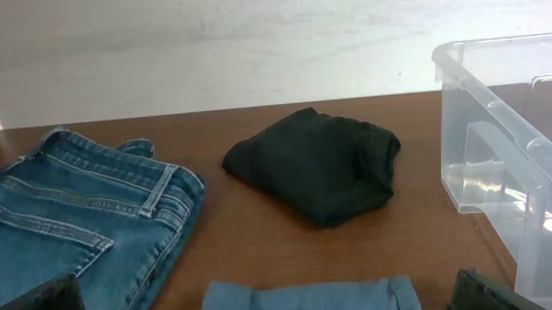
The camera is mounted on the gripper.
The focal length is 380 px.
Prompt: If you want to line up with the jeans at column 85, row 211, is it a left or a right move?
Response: Measured against the claw, the jeans at column 85, row 211 lies left.

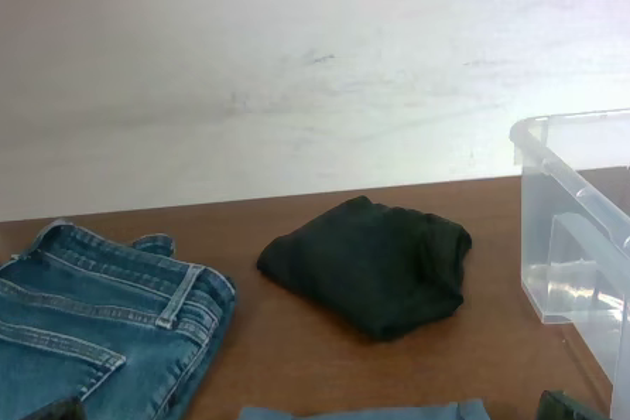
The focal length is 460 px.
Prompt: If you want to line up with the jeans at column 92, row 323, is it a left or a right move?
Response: Measured against the claw, the jeans at column 92, row 323 lies left.

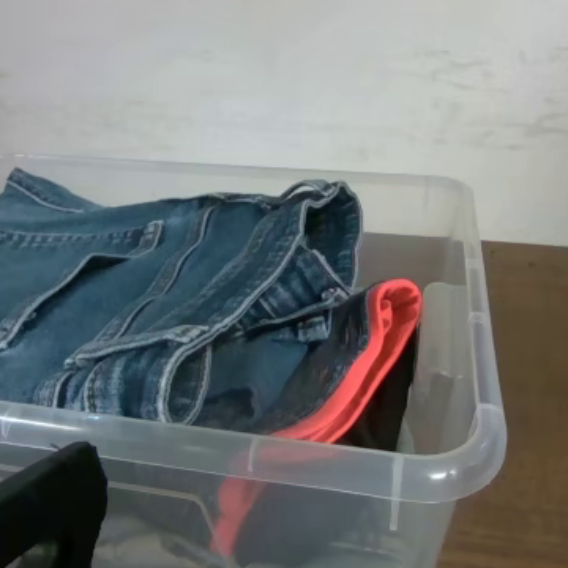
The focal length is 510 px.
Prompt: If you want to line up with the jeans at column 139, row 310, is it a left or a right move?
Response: Measured against the claw, the jeans at column 139, row 310 lies left.

